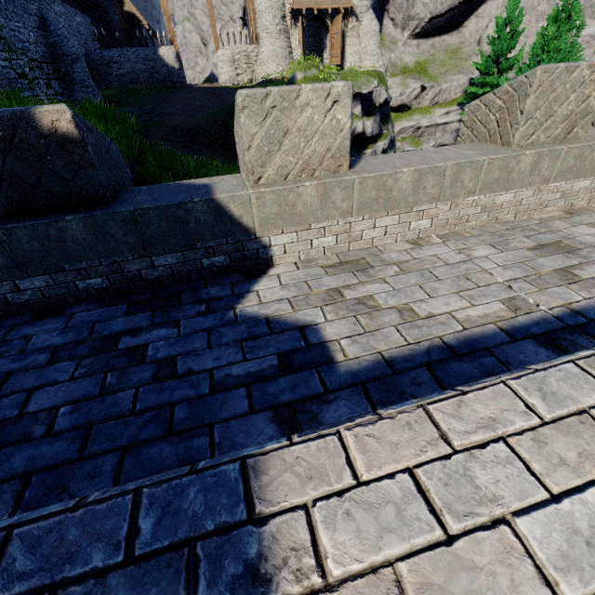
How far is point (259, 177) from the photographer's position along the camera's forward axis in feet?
12.3

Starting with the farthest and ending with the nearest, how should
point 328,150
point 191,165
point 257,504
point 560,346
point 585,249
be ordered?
point 191,165 > point 585,249 > point 328,150 > point 560,346 > point 257,504

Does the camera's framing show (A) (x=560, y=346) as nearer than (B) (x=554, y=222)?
Yes

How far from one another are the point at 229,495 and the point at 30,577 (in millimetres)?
582

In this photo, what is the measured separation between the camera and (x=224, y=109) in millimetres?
19875

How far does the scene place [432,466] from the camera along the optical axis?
1.04 meters

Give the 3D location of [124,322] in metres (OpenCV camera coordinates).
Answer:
(-1.96, 0.28, 3.37)

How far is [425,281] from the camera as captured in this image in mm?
3695

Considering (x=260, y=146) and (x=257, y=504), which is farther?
(x=260, y=146)

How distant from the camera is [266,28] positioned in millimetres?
26359

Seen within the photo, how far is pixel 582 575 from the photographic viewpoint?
0.80 meters

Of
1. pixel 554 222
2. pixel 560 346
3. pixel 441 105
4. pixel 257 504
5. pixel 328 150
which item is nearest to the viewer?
pixel 257 504

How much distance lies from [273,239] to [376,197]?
58.7 inches

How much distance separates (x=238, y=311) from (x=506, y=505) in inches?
112

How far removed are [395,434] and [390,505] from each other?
9.6 inches

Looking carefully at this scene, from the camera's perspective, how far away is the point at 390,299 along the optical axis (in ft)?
11.2

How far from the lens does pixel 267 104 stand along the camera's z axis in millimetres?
3320

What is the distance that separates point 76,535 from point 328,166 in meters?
4.00

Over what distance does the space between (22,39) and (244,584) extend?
87.7 ft

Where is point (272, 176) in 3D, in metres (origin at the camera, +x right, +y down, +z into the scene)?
(-0.31, -1.54, 3.78)

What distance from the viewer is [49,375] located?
281cm

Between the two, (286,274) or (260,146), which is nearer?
(260,146)

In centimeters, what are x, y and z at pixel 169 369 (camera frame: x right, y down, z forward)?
(-121, 68, 281)
